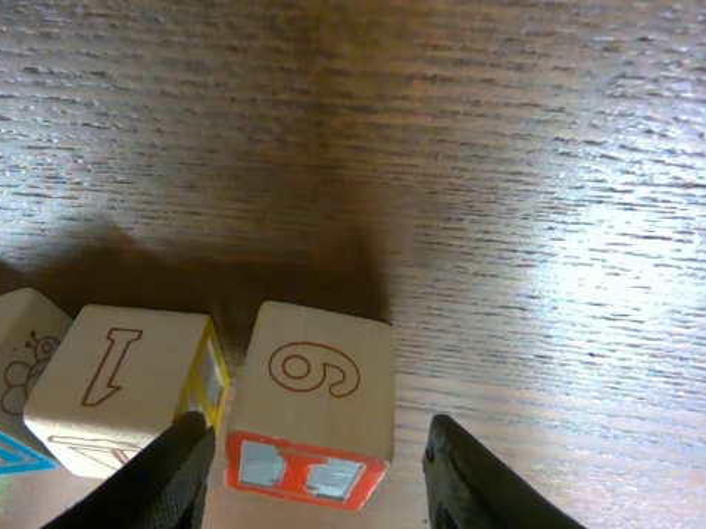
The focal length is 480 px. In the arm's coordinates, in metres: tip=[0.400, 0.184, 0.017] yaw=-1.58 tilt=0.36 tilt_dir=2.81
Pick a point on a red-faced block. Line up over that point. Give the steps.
Red-faced block: at (312, 390)
Spot straight below the gripper: (313, 437)
Offset right in the picture ≈ 0.000 m
Offset up in the picture ≈ 0.012 m
Picture right, in the arm's axes = (cos(yaw), sin(yaw)) = (cos(-1.58), sin(-1.58)) = (-0.009, -1.000)
Picture up, in the arm's axes = (-sin(yaw), cos(yaw)) = (1.000, -0.009)
Move = offset right × picture right + offset up × picture up = 0.000 × (-0.009, -1.000) + 0.012 × (1.000, -0.009) = (0.012, 0.000) m
Target = tip + move = (0.400, 0.184) + (0.012, 0.000) = (0.412, 0.184) m
Length of the move = √(0.012² + 0.000²) = 0.012 m
Lined up to begin with (within 0.02 m)? 0.012 < 0.02, so yes
